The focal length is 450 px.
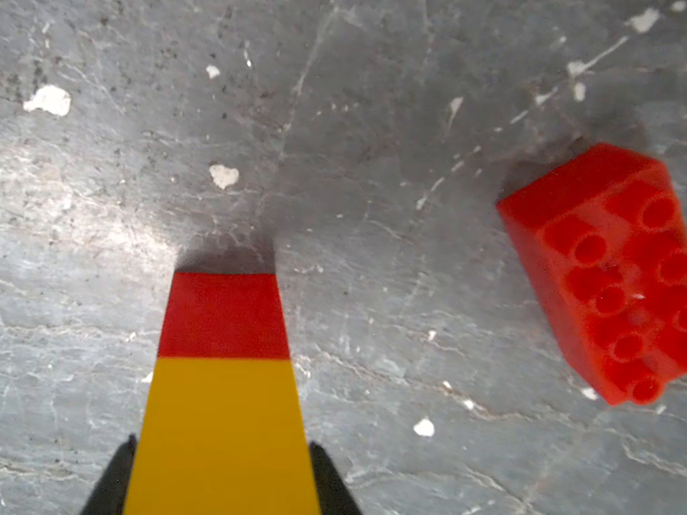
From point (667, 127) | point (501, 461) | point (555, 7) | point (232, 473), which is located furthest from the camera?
point (501, 461)

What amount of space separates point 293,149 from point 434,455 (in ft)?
0.383

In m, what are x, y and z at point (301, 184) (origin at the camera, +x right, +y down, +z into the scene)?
(-0.012, -0.019, 0.123)

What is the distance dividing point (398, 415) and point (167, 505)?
0.106 m

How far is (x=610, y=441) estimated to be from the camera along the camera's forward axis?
19.1cm

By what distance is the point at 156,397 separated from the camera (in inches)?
3.48

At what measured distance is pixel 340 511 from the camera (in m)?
0.079

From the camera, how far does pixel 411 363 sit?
0.519 feet

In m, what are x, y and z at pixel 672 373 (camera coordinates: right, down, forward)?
(0.083, 0.027, 0.150)

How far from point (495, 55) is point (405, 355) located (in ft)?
0.281

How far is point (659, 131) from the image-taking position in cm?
14.0

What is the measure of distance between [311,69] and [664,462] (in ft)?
0.599

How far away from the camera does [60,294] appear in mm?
120

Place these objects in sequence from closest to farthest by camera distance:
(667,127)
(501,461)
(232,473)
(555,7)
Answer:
(232,473) < (555,7) < (667,127) < (501,461)

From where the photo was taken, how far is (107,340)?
0.130m

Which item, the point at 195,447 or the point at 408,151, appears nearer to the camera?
the point at 195,447

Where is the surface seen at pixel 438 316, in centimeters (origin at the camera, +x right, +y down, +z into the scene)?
(2.7, 1.6, 15.2)

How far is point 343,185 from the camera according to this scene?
12.6cm

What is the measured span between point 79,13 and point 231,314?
0.079 metres

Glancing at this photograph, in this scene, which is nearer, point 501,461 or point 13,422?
point 13,422

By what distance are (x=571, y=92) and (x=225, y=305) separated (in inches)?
4.02

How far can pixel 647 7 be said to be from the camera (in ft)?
0.408

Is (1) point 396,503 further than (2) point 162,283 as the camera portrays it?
Yes
